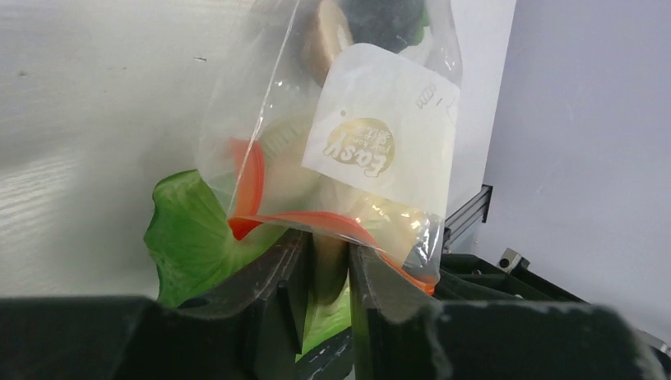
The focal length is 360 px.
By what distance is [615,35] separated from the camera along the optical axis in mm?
584

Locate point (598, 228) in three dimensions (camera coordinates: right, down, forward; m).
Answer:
(0.522, 0.076, 0.695)

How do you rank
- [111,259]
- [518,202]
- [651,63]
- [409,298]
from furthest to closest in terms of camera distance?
1. [518,202]
2. [651,63]
3. [111,259]
4. [409,298]

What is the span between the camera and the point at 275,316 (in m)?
0.088

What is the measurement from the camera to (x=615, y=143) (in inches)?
25.11

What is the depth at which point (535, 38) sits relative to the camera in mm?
650

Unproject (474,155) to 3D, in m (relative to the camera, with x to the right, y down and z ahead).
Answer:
(0.266, -0.065, 0.679)

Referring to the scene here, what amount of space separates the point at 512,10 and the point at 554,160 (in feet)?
0.988

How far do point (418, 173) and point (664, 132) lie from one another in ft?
2.237

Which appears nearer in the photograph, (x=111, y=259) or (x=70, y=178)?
(x=70, y=178)

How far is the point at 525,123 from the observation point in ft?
2.361

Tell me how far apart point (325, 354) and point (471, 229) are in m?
0.473

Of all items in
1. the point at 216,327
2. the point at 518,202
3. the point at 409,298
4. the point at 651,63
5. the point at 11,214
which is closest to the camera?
the point at 216,327

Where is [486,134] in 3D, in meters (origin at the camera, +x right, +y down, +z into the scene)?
(0.295, -0.109, 0.695)

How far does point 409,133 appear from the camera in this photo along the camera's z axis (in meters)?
0.151

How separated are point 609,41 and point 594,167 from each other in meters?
0.223

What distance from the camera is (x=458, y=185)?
25.78 inches

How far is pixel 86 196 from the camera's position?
0.202 metres

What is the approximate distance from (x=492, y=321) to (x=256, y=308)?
51 mm

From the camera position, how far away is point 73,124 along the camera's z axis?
18.8 cm

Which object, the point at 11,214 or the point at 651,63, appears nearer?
the point at 11,214

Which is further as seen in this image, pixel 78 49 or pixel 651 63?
pixel 651 63

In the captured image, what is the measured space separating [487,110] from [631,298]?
475 mm
